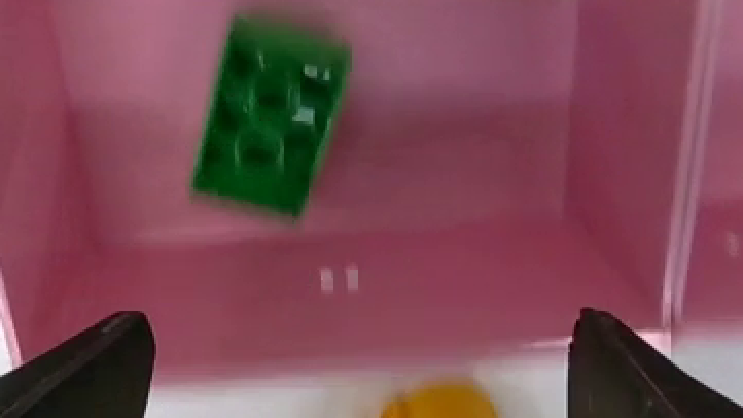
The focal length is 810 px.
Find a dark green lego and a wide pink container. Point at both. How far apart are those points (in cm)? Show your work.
Dark green lego: at (278, 93), depth ≈ 19.4 cm
Wide pink container: at (657, 124), depth ≈ 17.9 cm
Offset across the image ≈ 8.6 cm
Depth offset = 19.4 − 17.9 = 1.5 cm
Total distance = √(offset across the image² + depth offset²) = √(8.6² + 1.5²) = 8.7 cm
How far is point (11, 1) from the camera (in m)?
0.19
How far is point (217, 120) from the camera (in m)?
0.20
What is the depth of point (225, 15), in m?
0.22
